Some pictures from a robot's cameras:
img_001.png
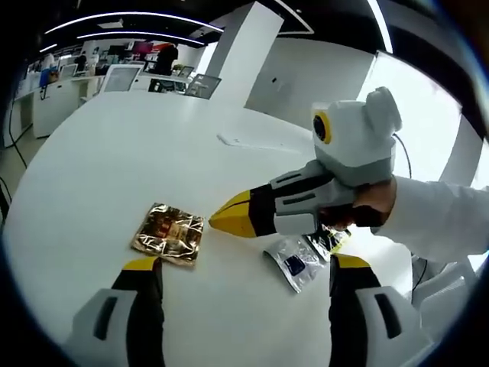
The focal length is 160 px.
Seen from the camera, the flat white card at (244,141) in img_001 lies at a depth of 42 centimeters.
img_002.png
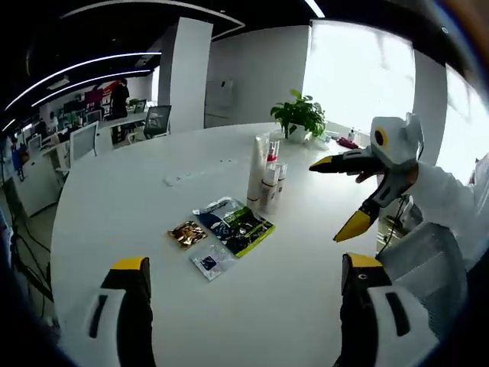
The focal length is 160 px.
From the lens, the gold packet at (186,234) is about 31 centimeters away.
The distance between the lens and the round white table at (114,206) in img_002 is 34 centimeters.
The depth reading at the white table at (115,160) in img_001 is 18 centimeters.
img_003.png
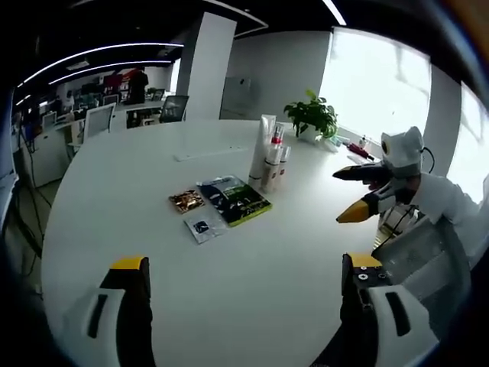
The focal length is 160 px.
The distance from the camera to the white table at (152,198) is 31 centimeters.
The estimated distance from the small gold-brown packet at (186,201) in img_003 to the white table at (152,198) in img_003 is 8 centimeters.
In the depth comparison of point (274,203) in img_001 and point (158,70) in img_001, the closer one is point (274,203) in img_001.
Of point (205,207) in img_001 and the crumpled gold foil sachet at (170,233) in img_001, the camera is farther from point (205,207) in img_001.
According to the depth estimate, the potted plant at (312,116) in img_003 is 93 centimeters from the camera.
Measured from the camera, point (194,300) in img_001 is 10 centimeters away.
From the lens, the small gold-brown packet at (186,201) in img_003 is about 33 centimeters away.
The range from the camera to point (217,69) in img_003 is 240 centimeters.
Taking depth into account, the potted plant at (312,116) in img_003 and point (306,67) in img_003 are 198 centimeters apart.
